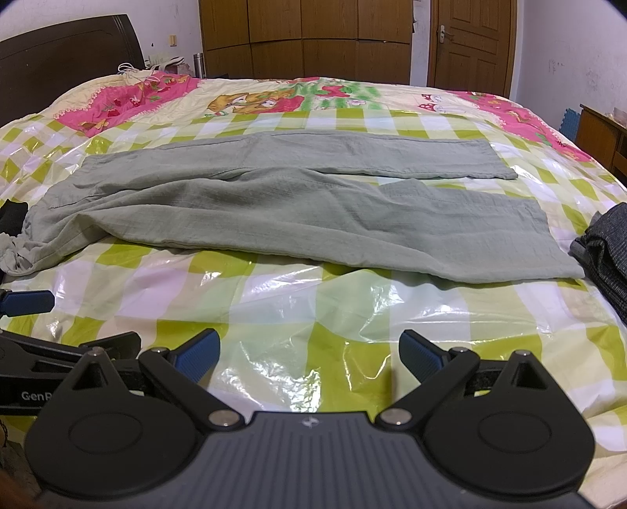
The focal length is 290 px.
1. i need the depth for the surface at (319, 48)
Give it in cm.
Roughly 182.3 centimeters
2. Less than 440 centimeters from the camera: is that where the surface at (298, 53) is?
Yes
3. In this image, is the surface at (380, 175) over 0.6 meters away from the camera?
No
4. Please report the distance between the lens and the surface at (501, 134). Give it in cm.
Roughly 43.5 centimeters
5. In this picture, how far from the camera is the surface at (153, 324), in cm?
Roughly 18.6 centimeters
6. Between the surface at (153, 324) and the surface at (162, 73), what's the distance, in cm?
Roughly 142.9 centimeters
